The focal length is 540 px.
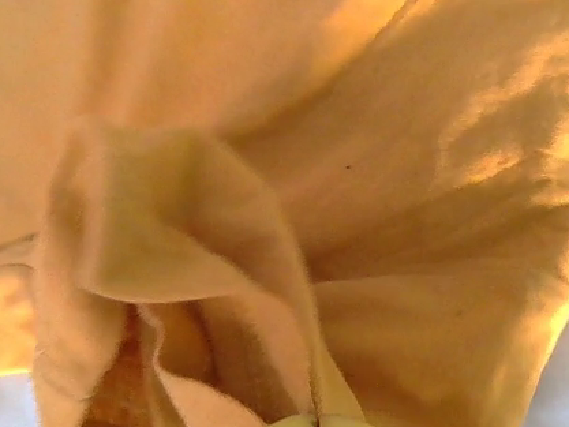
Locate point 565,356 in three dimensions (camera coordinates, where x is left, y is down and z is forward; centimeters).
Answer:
(-7.9, 4.0, 14.4)

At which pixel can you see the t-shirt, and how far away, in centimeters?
[446,221], 16.0 centimeters

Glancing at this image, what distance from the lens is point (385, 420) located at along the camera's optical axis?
0.153 meters

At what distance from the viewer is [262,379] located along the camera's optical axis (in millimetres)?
119

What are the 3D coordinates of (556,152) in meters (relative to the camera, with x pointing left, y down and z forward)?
(-0.076, -0.017, 0.147)

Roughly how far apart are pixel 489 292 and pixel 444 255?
0.018 meters

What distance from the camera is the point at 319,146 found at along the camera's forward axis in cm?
18.1

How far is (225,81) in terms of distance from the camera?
0.659ft

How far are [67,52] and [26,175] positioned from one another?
58 millimetres

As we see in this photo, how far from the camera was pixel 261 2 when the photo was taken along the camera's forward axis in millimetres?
198

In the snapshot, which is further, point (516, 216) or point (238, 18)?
point (238, 18)

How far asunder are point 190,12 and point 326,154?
0.263 feet

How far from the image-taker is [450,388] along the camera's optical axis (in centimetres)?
14.7

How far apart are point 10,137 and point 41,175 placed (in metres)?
0.031

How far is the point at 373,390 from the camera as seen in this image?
157 millimetres

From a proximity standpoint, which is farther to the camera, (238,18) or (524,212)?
(238,18)

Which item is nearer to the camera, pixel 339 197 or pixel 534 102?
pixel 534 102

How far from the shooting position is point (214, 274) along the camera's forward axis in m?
0.125
